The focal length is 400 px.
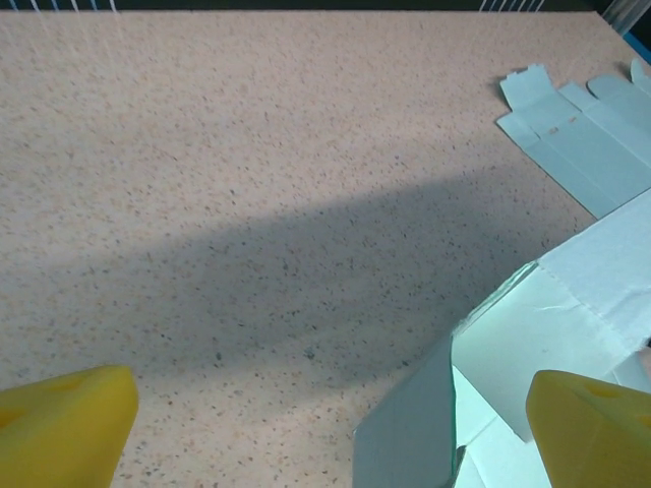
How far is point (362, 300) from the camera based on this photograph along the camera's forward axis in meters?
0.317

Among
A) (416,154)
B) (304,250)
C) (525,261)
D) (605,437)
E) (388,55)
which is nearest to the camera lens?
(605,437)

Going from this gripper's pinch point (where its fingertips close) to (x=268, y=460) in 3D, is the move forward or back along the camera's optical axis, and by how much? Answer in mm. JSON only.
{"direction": "forward", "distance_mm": 156}

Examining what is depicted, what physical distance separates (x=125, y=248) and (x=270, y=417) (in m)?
0.166

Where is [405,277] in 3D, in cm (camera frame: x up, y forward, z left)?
(-2.8, 33.5, -6.8)

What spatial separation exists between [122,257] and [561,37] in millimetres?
682

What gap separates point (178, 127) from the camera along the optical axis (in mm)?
370

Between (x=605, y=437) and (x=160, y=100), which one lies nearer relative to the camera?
(x=605, y=437)

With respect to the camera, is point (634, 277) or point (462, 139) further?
point (462, 139)

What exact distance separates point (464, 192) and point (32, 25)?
47.1 centimetres

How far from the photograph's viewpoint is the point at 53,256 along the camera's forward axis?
288mm

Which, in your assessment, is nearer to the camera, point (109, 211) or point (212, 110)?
point (109, 211)

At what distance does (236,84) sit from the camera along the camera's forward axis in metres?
0.413

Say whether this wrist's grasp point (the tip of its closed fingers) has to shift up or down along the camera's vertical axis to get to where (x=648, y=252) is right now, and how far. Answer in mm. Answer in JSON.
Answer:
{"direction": "up", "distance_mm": 31}

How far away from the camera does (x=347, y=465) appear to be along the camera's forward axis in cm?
25.6

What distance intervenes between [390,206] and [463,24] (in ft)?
1.199

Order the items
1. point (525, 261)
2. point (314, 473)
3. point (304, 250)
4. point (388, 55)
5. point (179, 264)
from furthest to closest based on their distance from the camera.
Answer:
1. point (388, 55)
2. point (525, 261)
3. point (304, 250)
4. point (179, 264)
5. point (314, 473)

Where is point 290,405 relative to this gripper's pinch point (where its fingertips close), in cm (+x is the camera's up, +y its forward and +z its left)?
(-7.5, 17.5, 2.5)

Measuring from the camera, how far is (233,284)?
304mm

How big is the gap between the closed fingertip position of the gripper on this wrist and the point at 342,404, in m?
0.198

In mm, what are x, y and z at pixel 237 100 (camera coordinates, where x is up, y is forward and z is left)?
(146, 402, 90)

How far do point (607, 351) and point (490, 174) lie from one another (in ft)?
1.069

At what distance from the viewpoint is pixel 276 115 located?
0.402 m

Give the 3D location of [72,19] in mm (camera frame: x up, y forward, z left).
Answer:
(238, 417, 269)

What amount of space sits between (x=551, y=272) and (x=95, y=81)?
42.2cm

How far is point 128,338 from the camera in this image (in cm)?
27.0

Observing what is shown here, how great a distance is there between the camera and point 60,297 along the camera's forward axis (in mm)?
274
